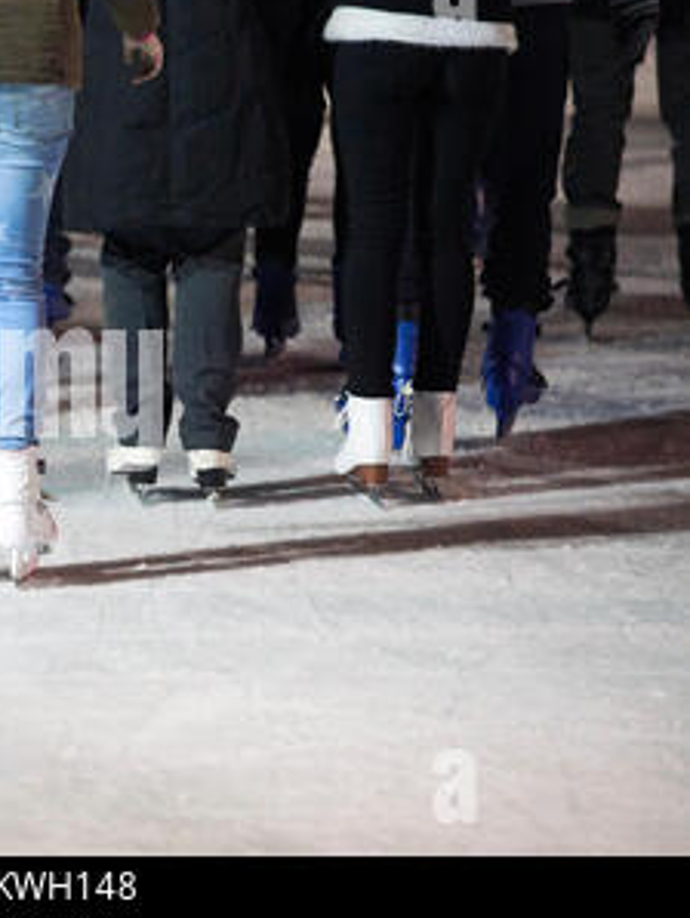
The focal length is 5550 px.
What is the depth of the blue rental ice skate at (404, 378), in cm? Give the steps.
Edge pixels: (408, 319), (398, 453)
Actual span ≈ 32.3 cm
Span in the image = √((408 - 398)² + (453 - 319)²) = 134 px
Distance = focal length × actual span / span in the image = 5550 × 32.3 / 134 = 1337.8 cm
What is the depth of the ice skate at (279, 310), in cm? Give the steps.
Edge pixels: (274, 261), (274, 358)
Actual span ≈ 27.5 cm
Span in the image = 358 - 261 = 97 px
Distance = focal length × actual span / span in the image = 5550 × 27.5 / 97 = 1573.5 cm
